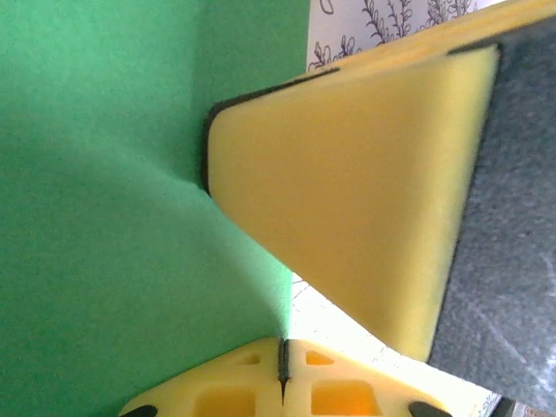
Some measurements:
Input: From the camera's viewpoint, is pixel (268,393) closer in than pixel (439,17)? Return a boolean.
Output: True
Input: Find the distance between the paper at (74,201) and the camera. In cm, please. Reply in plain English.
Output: The scene depth at the paper at (74,201) is 5.2 centimetres.
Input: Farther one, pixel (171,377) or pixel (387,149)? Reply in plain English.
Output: Checking pixel (171,377) against pixel (387,149), the farther from the camera turns out to be pixel (171,377).
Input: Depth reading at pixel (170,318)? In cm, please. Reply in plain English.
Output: Relative to the camera, pixel (170,318) sits at a depth of 6.8 centimetres.
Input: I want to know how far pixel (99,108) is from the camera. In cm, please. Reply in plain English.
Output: The photo places pixel (99,108) at a depth of 5.1 centimetres.
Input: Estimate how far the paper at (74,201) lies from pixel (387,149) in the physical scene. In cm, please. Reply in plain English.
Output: Taking depth into account, pixel (387,149) and the paper at (74,201) are 3.9 centimetres apart.
